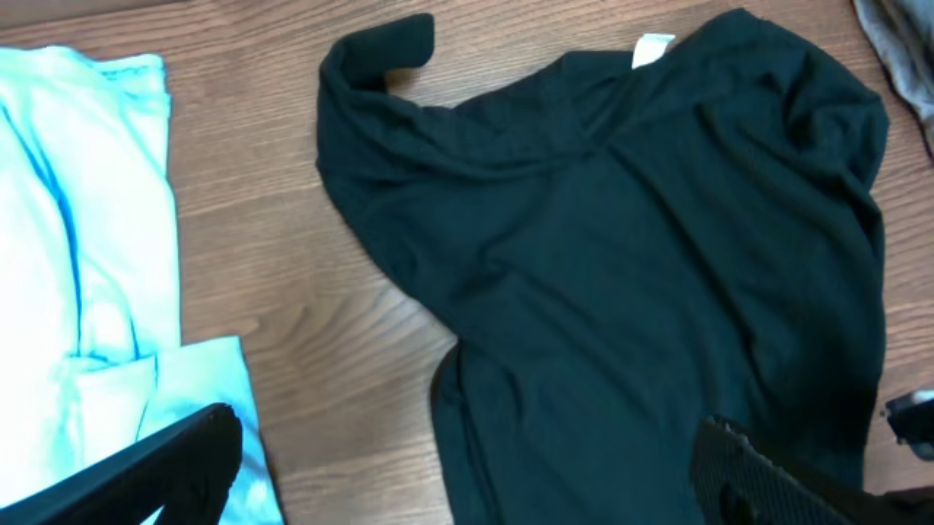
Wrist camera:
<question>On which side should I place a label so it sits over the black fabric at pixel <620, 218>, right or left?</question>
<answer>right</answer>
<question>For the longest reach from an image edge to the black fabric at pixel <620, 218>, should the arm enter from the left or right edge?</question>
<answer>left</answer>
